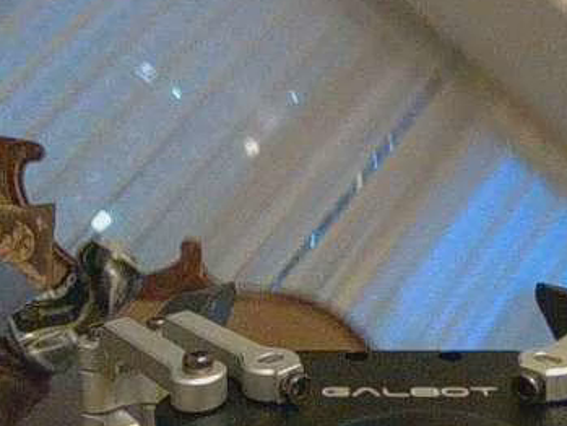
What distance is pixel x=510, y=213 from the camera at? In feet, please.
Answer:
9
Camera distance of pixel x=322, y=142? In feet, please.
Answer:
9
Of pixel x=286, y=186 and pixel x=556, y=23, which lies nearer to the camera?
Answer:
pixel x=556, y=23
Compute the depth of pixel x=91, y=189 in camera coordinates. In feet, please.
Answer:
9
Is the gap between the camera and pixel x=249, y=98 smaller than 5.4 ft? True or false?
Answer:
false
